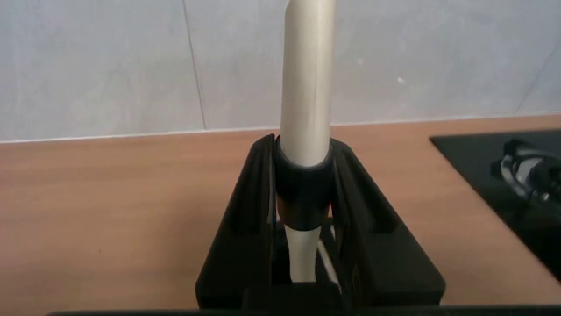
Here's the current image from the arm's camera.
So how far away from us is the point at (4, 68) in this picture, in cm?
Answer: 53.8 centimeters
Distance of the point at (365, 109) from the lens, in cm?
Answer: 73.0 centimeters
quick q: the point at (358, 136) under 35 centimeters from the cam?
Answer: Nope
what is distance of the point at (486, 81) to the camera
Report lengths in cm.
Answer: 73.6 centimeters
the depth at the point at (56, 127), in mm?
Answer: 630 millimeters
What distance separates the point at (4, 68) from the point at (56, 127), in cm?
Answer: 14.1 centimeters
